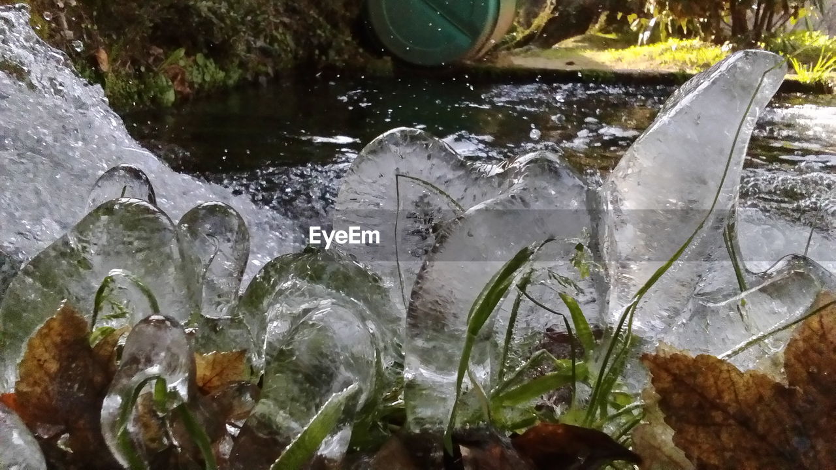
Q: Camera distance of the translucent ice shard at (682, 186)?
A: Approximately 35.5 cm.
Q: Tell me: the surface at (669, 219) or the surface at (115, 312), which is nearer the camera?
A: The surface at (669, 219) is closer.
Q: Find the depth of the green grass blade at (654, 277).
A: Maybe 34.2 cm.
